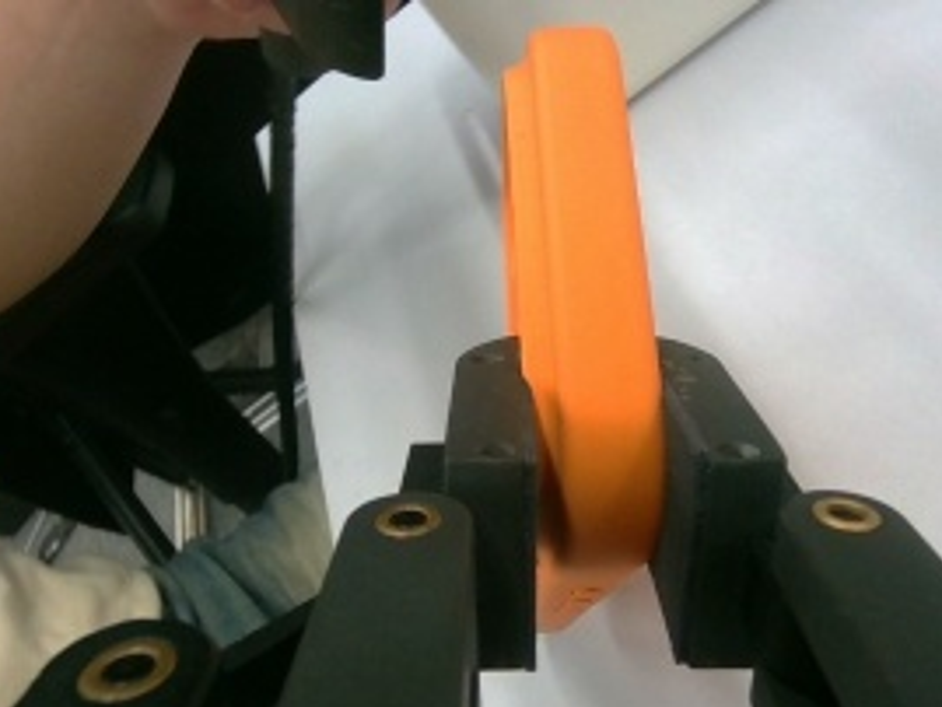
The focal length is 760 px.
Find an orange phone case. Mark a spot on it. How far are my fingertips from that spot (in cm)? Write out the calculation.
Where the fingertips would meet: at (587, 478), depth ≈ 11.2 cm
Orange phone case: at (572, 218), depth ≈ 10.5 cm
Ahead = object depth − fingertip depth = 10.5 − 11.2 = -0.7 cm
Right of the fingertips ≈ -0.3 cm
Down from the fingertips ≈ -3.6 cm
Straight-line distance = √(ahead² + right² + down²) = √((-0.7)² + (-0.3)² + (-3.6)²) = 3.7 cm
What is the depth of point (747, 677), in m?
0.200
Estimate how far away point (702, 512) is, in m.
0.082
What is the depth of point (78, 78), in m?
0.270
